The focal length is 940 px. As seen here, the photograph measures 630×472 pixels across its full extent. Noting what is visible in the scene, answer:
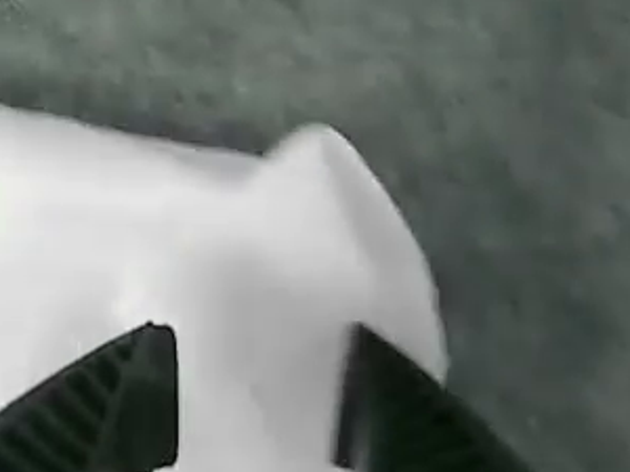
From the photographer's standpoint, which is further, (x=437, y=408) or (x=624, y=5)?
(x=624, y=5)

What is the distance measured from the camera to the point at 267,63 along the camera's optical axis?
0.668ft

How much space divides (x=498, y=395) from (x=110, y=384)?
109 mm

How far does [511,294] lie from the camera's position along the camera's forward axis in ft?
0.68

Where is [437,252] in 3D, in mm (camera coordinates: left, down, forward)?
(-26, 4, 206)

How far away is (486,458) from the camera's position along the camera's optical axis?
106 millimetres

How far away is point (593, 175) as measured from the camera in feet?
0.72

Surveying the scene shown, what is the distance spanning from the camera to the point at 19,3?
19.2 cm

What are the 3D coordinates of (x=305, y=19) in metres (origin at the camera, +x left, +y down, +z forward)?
(0.002, -0.048, 0.208)

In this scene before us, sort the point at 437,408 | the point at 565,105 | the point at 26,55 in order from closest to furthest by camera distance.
the point at 437,408 < the point at 26,55 < the point at 565,105

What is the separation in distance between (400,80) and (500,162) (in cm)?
2.9

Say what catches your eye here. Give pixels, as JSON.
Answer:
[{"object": "white shirt", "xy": [324, 189]}]

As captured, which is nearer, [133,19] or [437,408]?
[437,408]

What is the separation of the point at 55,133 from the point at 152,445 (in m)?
0.08

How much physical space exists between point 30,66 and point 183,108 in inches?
1.28

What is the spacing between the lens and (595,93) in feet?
0.73

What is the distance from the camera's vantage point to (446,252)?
206mm

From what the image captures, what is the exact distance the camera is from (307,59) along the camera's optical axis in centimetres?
20.6
